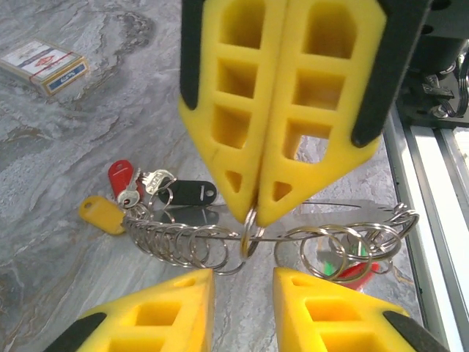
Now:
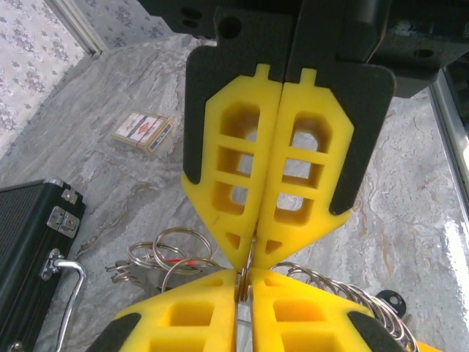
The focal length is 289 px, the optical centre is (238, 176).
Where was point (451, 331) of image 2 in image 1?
hidden
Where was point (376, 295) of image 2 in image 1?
hidden
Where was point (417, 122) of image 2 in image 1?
hidden
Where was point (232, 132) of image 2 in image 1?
moved
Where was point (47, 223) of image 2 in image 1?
out of view
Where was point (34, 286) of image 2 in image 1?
out of view
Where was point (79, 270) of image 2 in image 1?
out of view
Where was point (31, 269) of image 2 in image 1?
out of view
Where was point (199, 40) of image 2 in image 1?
out of view
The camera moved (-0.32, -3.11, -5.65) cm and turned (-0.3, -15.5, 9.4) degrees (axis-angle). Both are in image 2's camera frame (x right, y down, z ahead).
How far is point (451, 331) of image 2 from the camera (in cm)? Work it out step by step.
Same point in image 1: hidden, so can't triangulate
Depth by eye: about 20.5 cm
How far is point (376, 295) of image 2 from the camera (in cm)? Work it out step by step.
Same point in image 1: hidden, so can't triangulate
Depth by eye: about 23.0 cm
